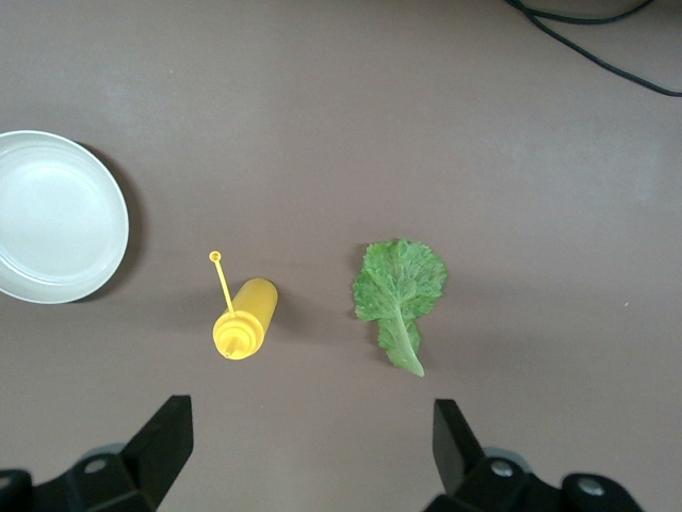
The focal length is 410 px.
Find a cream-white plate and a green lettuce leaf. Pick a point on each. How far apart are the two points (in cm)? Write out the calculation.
Cream-white plate: at (62, 203), depth: about 48.6 cm
Green lettuce leaf: at (399, 283), depth: about 51.1 cm
Difference across the image: about 41.5 cm
Depth difference = 51.1 - 48.6 = 2.5 cm
Distance = sqrt(difference across the image^2 + depth difference^2) = sqrt(41.5^2 + 2.5^2) = 41.6 cm
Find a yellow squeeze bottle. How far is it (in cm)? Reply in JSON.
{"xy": [240, 330], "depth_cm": 37.3}
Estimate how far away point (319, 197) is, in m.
0.51
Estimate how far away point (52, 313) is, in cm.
51.6
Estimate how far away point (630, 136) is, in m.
0.51
